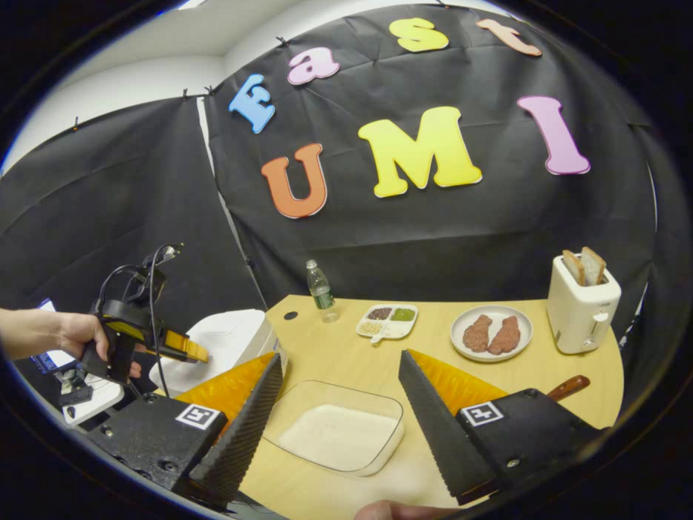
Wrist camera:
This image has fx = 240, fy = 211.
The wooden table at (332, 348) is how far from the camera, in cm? 59.0 centimeters.
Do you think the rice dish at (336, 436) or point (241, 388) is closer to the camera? Point (241, 388) sits closer.
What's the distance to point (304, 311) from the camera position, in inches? The camera is 33.1 inches from point (304, 311).
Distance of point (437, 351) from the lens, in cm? It's about 47.9 centimeters away.
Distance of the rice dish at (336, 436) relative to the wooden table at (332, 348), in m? I get 0.300 meters.
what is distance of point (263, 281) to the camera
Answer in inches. 44.5 inches.
